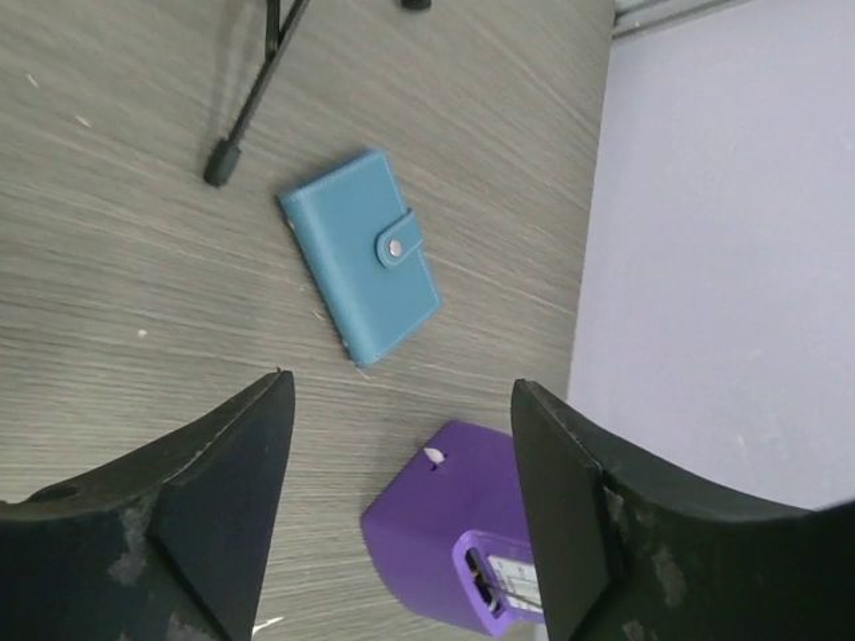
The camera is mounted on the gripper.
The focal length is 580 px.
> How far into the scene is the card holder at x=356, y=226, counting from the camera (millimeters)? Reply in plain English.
The distance between the lens and the card holder at x=356, y=226 is 318 millimeters.
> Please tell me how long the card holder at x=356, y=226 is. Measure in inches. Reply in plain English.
The longest side of the card holder at x=356, y=226 is approximately 4.1 inches.
